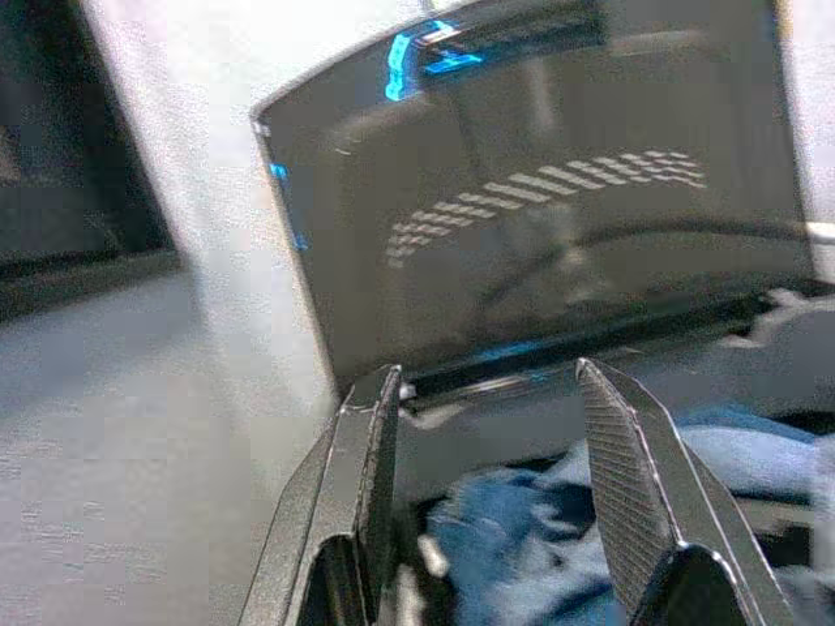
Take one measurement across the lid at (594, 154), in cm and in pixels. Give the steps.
Real size ≈ 41.5 cm
Edges: (293, 228), (786, 107)
Size in pixels = √((786 - 293)² + (228 - 107)²) = 508 px
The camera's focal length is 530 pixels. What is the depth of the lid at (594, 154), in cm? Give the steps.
Depth = focal length · real size / size in pixels = 530 · 41.5 / 508 = 43.3 cm
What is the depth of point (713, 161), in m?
0.437
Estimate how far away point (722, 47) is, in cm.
42.0
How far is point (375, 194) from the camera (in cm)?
44.5
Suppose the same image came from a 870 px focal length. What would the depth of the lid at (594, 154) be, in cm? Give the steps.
Depth = focal length · real size / size in pixels = 870 · 41.5 / 508 = 71.1 cm
